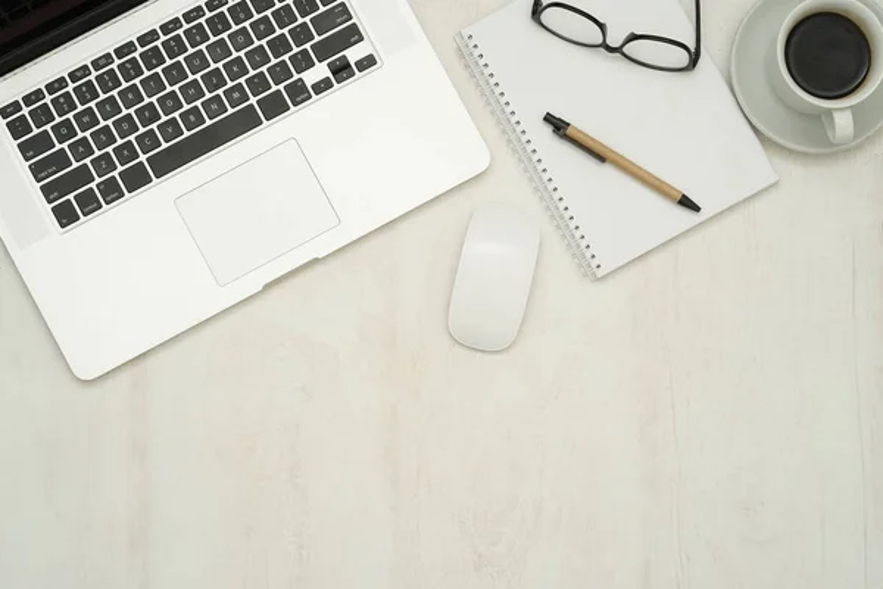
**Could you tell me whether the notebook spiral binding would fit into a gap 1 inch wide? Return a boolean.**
true

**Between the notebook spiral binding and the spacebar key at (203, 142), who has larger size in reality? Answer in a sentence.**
In the comparison of the notebook spiral binding and the spacebar key at (203, 142), the larger is the notebook spiral binding.

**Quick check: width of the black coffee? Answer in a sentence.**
The real width of the black coffee is roughly 2.6 inches.

